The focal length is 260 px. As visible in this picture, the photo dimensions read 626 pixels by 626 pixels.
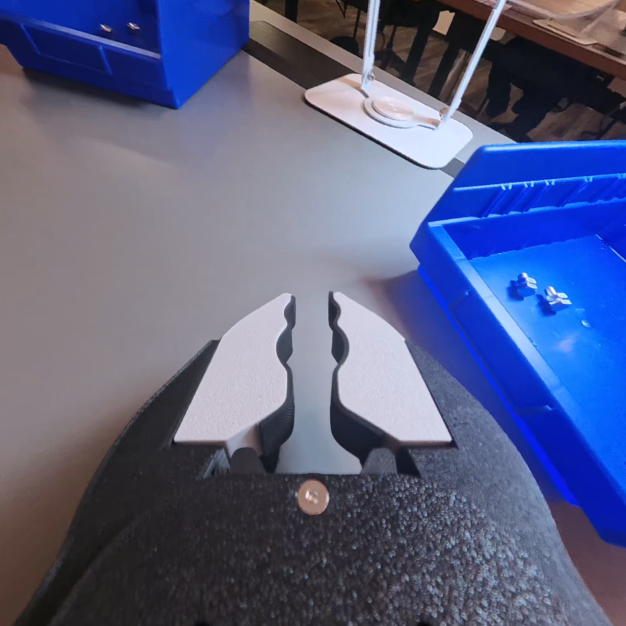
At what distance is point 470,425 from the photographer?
2.62 inches

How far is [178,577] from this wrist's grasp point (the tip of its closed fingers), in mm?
117

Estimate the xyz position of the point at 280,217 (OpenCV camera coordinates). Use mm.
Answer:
(-31, -90, 250)

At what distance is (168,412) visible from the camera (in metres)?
0.069

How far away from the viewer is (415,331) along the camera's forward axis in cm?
20.9

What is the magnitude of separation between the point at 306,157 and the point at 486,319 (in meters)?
0.259

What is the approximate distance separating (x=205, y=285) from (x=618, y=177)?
1.191ft

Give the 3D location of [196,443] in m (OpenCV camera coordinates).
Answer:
(-0.028, 0.031, 0.063)

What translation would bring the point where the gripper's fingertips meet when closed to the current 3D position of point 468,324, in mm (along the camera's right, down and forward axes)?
(107, 16, 36)

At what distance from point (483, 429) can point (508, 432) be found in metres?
0.156

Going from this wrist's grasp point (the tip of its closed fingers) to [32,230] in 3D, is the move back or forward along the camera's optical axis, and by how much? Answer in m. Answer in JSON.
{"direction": "forward", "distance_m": 0.056}

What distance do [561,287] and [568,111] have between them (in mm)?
3804

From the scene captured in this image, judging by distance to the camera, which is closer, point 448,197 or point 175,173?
point 448,197

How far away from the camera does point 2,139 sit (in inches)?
9.57

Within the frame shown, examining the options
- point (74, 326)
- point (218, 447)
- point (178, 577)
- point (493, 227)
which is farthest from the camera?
point (493, 227)

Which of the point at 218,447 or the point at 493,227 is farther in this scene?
the point at 493,227

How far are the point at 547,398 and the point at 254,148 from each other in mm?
340

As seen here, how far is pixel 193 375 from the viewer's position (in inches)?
3.17

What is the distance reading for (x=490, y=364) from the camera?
17.1 centimetres

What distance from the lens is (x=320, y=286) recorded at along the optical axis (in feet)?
0.714

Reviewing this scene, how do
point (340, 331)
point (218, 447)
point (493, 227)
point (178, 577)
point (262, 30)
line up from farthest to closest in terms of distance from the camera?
1. point (262, 30)
2. point (493, 227)
3. point (340, 331)
4. point (218, 447)
5. point (178, 577)

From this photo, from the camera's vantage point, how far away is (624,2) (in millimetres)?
947

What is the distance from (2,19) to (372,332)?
1.511ft

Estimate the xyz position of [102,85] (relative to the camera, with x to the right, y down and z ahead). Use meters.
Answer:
(-0.239, -0.258, 0.297)

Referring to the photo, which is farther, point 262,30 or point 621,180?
point 262,30

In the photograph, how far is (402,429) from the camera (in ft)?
0.215

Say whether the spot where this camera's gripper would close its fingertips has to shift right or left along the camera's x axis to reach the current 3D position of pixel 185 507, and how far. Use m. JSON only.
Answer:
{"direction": "left", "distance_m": 0.023}
